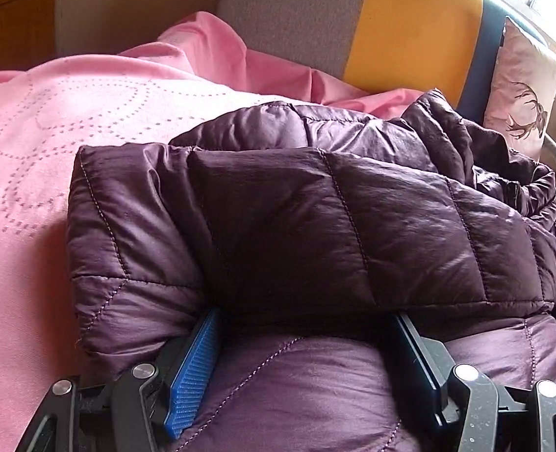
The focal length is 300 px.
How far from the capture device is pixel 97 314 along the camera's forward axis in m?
0.080

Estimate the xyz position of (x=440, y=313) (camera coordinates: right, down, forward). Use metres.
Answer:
(0.058, 0.032, 0.096)

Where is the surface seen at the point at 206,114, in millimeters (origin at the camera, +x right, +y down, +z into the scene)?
(-57, -88, 224)

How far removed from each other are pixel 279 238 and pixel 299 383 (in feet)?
0.153

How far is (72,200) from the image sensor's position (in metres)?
0.099

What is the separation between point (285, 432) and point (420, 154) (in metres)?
0.170

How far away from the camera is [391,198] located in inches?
4.17

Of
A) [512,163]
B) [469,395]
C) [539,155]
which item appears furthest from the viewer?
[539,155]

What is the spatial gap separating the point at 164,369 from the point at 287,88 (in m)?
0.739

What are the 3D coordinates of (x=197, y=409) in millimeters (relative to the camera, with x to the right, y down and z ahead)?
(-25, 53, 75)

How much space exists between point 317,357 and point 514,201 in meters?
0.190

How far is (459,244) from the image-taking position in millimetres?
104

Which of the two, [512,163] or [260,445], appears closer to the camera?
[260,445]

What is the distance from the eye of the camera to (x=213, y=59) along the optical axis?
0.614 m

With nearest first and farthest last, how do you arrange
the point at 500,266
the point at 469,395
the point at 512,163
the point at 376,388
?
1. the point at 469,395
2. the point at 376,388
3. the point at 500,266
4. the point at 512,163

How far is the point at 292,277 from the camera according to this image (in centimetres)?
9.9

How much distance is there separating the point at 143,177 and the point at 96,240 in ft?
0.094

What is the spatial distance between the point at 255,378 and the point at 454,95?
0.984 m

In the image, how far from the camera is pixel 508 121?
69.6 cm

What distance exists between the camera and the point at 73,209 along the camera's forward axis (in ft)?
0.317

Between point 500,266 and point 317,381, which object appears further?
point 500,266

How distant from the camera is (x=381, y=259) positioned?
0.323 ft

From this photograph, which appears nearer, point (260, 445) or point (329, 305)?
point (260, 445)
